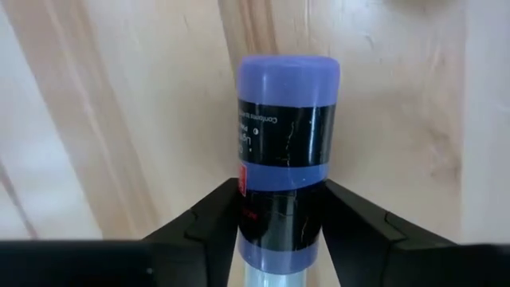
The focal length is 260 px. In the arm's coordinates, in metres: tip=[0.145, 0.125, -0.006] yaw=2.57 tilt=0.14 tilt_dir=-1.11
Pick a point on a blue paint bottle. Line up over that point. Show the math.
Blue paint bottle: at (288, 136)
Where the gripper would land: (280, 188)
Error right in the picture: about 0.003 m
Error up in the picture: about 0.029 m
Picture right, in the arm's axes = (cos(yaw), sin(yaw)) = (cos(2.57), sin(2.57)) = (-0.841, 0.541)
Picture up, in the arm's axes = (-sin(yaw), cos(yaw)) = (-0.541, -0.841)
Move = error right * picture right + error up * picture up = 0.003 * (-0.841, 0.541) + 0.029 * (-0.541, -0.841) = (-0.018, -0.023) m
New position = tip + move = (0.145, 0.125) + (-0.018, -0.023) = (0.127, 0.102) m
Length of the move = sqrt((-0.018)^2 + (-0.023)^2) = 0.029 m
Lined up to begin with (within 0.02 m)? 0.029 >= 0.02, so no
